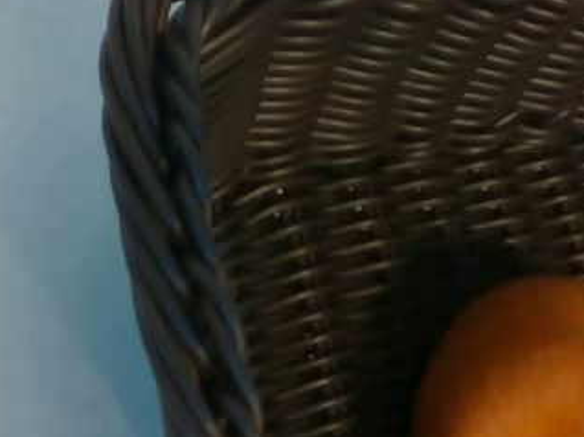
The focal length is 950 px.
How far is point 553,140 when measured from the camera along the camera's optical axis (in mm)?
142

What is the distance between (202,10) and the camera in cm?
9.7

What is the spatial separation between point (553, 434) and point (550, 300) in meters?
0.018

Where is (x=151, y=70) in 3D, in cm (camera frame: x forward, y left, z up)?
(9.5, 1.4, 1.5)

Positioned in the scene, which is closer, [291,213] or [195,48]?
[195,48]

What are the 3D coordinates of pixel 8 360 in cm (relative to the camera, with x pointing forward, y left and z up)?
(12.4, 3.6, -1.8)

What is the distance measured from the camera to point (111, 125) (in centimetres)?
9.5

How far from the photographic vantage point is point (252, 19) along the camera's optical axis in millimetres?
103

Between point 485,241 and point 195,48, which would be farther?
point 485,241

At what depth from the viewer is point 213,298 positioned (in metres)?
0.095

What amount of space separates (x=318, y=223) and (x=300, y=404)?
0.025m

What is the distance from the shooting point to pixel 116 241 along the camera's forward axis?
13.0 cm

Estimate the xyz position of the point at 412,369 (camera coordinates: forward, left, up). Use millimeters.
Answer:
(136, -17, -22)

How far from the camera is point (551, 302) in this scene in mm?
122

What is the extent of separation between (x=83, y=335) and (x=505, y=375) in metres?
0.055

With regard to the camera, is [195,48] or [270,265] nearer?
[195,48]

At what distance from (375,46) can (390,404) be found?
0.051 m

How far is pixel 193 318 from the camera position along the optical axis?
0.095 m

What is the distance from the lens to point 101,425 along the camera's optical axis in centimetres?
12.7

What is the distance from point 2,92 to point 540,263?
0.080 meters

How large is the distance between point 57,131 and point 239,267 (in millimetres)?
30
